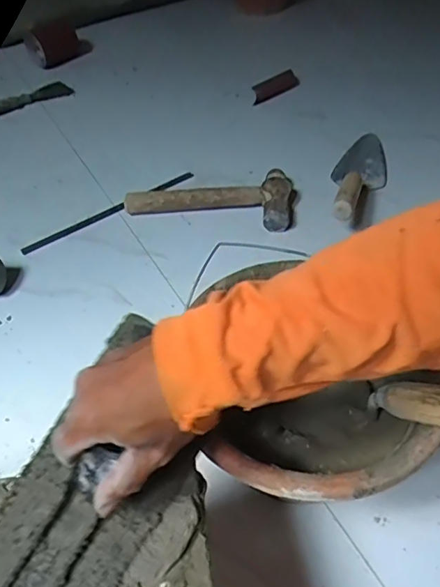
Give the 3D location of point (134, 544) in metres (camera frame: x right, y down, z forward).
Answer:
(-0.059, 0.174, 0.365)

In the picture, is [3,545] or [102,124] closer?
[3,545]

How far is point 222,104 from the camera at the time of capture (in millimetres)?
1213

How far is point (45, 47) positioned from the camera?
137.5 centimetres

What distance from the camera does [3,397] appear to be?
0.69 m

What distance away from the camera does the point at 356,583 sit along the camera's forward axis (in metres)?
0.52

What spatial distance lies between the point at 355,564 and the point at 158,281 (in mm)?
469

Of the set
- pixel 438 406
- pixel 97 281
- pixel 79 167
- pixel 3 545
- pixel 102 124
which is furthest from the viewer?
pixel 102 124

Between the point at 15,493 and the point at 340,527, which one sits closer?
the point at 15,493

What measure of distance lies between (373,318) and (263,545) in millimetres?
357

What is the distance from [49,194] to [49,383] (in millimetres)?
446

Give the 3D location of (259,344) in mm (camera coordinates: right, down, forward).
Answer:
(22, 28, 291)

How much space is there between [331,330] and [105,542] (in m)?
0.22

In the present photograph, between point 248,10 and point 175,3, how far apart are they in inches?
9.54

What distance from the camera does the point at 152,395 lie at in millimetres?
307

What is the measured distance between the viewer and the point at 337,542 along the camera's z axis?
0.54 m

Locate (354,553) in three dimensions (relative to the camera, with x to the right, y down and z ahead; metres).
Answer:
(0.137, 0.264, 0.536)

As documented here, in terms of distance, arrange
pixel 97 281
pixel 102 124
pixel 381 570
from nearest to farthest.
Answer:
1. pixel 381 570
2. pixel 97 281
3. pixel 102 124

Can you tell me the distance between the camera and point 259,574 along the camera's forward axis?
52.7cm

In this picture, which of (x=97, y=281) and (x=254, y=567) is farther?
(x=97, y=281)

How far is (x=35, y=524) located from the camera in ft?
1.19

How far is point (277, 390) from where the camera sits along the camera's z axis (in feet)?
1.04

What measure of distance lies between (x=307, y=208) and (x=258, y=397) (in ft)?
2.25
